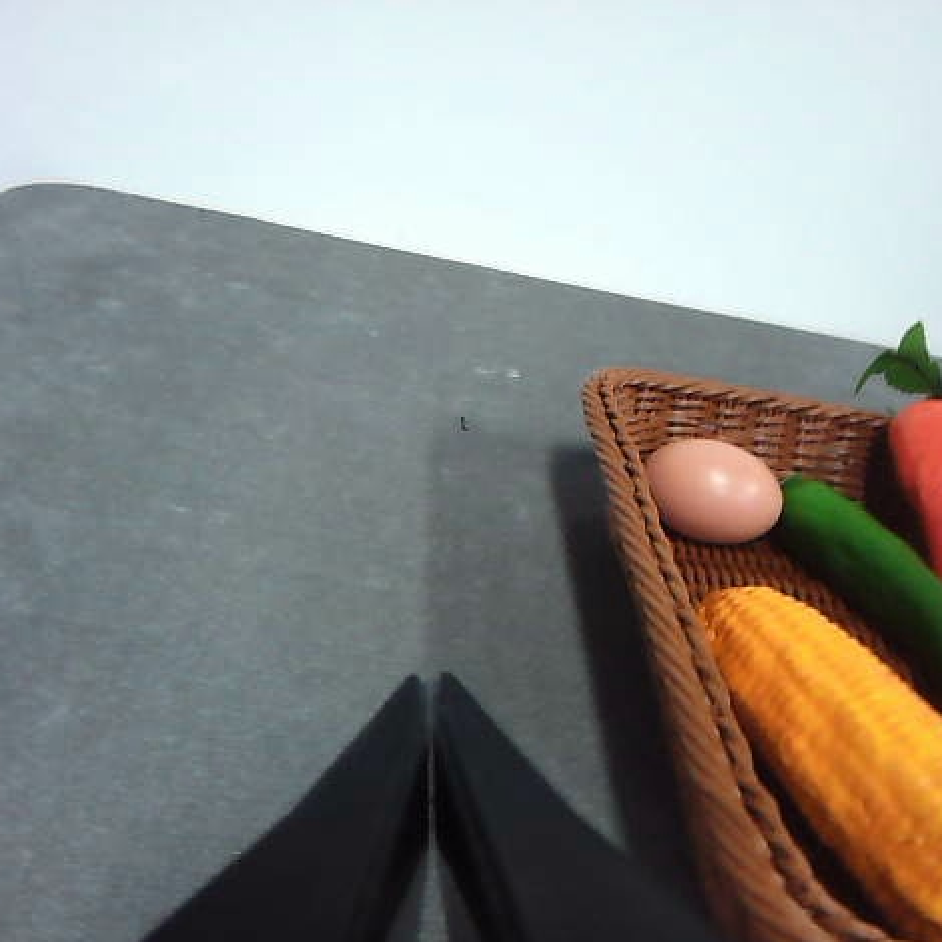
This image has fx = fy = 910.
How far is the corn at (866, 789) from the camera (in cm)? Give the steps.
Real size ≈ 4.8 cm
Edge pixels: (818, 839), (939, 714)
Size in pixels = sqrt((939 - 818)^2 + (839 - 714)^2) = 174 px
Depth = focal length * real size / size in pixels = 910 * 4.8 / 174 = 25.1 cm
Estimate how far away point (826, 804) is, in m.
0.249
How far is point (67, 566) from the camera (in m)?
0.329
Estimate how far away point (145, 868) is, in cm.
23.4
